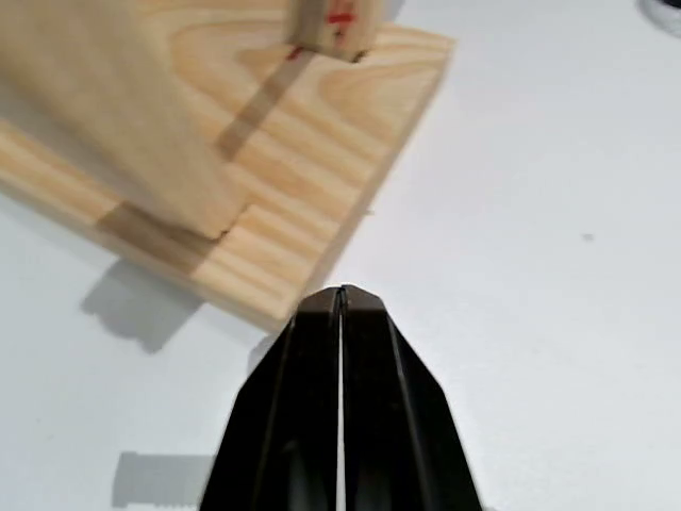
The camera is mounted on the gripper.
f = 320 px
Prompt: If I'm looking through this camera, how far away is the spot at (60, 444) (cm)?
Response: Around 11.0 centimetres

Prompt: Estimate the camera's range to the spot at (568, 466). I need it in cm.
Response: Around 10.3 centimetres

Prompt: Can you tell me whether the spot at (238, 28) or the spot at (313, 143) is closer to the camera?
Response: The spot at (313, 143)

Prompt: Tell me the distance from the viewpoint to the spot at (574, 490). I need it in cm.
Response: Around 10.1 centimetres

Prompt: The spot at (574, 490) from the spot at (238, 28), distance (cm)?
Response: Around 22.5 centimetres

Prompt: Find out if the spot at (398, 162) is farther than 7 centimetres from the camera
(yes/no)
Response: Yes

Prompt: Checking: how far is the spot at (484, 470) from the spot at (60, 444) (cm)?
Response: Around 14.2 centimetres

Prompt: Has the spot at (484, 470) got more than 15 centimetres of space between it and the camera? (yes/no)
Response: No

